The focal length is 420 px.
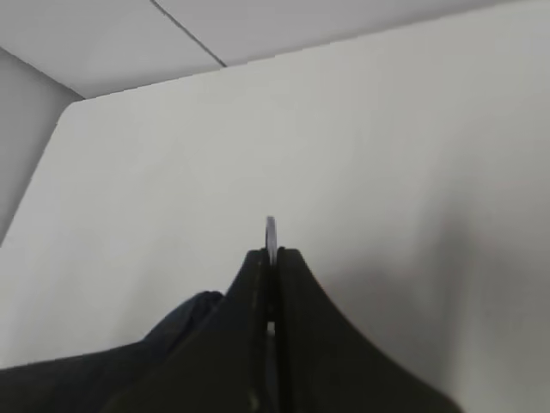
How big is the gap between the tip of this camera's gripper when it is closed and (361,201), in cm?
17.9

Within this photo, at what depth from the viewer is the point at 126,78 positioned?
0.589 metres

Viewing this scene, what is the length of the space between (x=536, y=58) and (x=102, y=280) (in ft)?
1.383

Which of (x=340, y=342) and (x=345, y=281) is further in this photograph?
(x=345, y=281)

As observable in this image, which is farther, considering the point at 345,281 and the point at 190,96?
the point at 190,96

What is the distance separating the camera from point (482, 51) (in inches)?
10.79

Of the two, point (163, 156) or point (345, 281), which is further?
point (163, 156)

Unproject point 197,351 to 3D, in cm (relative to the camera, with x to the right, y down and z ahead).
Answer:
(-1.3, 2.7, 7.1)

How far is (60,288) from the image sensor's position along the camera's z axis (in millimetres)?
493

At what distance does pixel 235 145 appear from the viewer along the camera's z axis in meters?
0.398

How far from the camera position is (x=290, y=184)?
336 millimetres

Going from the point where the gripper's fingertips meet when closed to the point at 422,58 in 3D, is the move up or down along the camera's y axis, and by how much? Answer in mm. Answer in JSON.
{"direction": "up", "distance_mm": 118}

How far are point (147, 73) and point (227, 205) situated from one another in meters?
0.274

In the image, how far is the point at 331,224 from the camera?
11.70 inches

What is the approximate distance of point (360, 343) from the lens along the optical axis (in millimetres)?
74

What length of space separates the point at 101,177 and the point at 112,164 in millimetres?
22

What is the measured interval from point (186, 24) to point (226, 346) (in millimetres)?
404

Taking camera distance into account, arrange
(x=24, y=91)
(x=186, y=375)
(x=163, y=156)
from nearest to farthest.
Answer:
(x=186, y=375) < (x=163, y=156) < (x=24, y=91)

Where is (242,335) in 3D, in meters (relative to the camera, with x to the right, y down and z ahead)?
(-0.006, 0.026, 0.076)

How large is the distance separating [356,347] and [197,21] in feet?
1.298

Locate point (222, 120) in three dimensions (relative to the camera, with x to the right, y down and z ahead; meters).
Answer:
(-0.055, -0.071, 0.425)

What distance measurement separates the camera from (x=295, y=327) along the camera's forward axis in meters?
0.079

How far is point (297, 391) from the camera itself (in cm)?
6.1

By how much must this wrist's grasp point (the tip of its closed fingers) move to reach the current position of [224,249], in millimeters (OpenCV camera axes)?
(-42, 24, 231)

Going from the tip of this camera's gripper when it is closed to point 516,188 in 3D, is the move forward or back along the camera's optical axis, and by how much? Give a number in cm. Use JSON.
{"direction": "forward", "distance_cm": 11.2}

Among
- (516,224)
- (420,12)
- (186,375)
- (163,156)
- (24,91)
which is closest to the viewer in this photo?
(186,375)

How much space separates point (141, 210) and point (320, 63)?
24.1 centimetres
